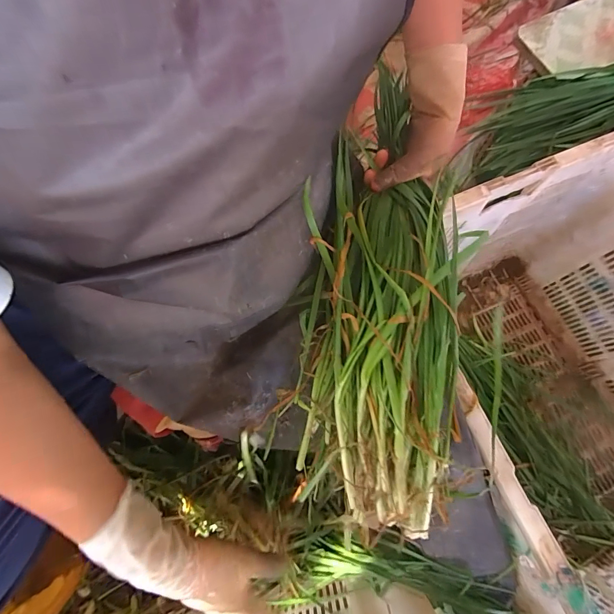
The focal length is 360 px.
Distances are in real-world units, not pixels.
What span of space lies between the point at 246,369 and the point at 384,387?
0.163 m

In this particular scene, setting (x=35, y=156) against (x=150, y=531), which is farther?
(x=150, y=531)

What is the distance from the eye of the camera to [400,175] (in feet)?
1.329

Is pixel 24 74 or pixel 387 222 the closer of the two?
pixel 24 74

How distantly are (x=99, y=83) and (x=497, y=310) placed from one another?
0.839 metres

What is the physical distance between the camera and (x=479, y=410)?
0.399 meters

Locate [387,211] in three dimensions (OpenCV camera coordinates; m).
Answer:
(0.090, -0.107, 0.404)

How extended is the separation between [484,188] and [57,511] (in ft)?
1.880

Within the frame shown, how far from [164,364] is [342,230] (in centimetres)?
25.1

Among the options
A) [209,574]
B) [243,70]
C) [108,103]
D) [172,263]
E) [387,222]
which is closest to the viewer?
[108,103]

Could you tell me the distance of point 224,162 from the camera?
0.733 feet

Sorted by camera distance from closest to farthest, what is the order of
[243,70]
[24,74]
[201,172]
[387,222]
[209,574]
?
[24,74] → [243,70] → [201,172] → [209,574] → [387,222]

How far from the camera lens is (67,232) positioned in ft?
0.726

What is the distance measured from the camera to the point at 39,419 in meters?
0.284

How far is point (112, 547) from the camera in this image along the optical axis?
0.285 meters

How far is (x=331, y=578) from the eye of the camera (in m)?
0.556

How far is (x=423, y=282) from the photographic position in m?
0.348

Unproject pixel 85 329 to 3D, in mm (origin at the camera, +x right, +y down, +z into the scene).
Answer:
(-205, 21, 332)

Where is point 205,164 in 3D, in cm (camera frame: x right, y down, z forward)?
(-6.1, -8.6, 21.7)

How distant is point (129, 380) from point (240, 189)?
25.6 centimetres

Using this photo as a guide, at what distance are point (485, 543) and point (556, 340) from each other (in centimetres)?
53.6

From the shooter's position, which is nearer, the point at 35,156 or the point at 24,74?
the point at 24,74

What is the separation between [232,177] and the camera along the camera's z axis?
23.8 cm
